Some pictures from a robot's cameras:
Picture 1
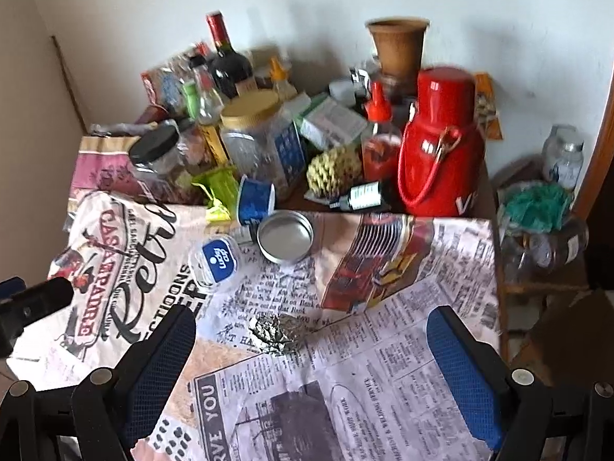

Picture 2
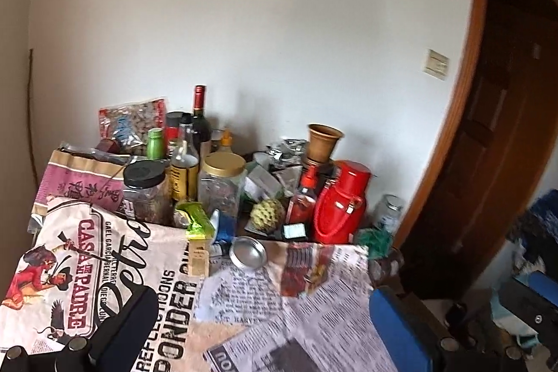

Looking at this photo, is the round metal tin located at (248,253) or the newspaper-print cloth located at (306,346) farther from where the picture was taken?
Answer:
round metal tin
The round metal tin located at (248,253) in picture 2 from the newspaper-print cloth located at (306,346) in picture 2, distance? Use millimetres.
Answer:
221
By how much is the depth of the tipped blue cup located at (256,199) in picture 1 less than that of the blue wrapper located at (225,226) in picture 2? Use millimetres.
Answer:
89
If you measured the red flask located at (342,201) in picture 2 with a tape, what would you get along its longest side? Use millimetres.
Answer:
181
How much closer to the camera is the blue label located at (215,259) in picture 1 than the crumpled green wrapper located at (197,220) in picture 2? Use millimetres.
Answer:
110
